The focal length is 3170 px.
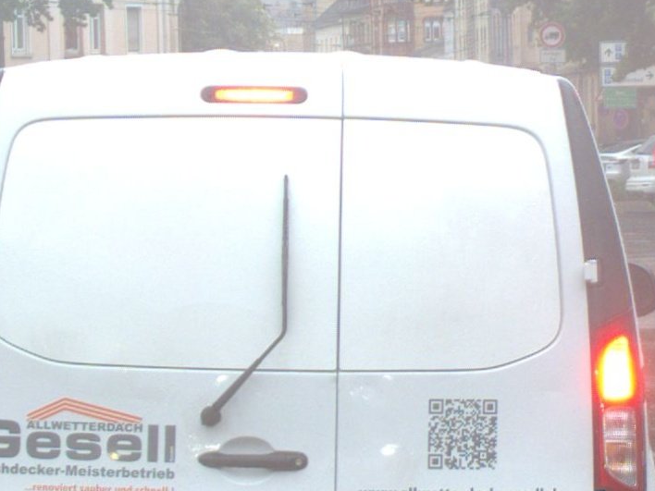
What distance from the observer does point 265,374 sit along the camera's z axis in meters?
6.85

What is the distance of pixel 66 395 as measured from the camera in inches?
271

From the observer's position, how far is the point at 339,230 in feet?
22.5

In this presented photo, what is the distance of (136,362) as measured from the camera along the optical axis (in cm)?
687

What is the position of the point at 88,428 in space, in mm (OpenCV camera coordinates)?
(-519, 394, 6890)

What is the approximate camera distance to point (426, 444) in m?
6.84

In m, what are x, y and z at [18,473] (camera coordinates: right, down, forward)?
(-0.67, 0.49, 6.87)

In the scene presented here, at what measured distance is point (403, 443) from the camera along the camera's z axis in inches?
269

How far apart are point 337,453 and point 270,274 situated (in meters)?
0.41

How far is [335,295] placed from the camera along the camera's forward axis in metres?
6.84

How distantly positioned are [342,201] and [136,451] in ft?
2.30

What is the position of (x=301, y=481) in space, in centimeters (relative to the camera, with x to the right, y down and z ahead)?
(-6, 50, 680)

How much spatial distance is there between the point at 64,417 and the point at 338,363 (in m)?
0.61

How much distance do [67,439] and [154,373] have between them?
236 mm

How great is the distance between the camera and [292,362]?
6.84 meters

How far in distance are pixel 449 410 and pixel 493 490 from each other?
0.20 meters

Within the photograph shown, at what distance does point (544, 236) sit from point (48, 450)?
1.18m

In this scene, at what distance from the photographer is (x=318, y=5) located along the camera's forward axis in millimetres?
6850
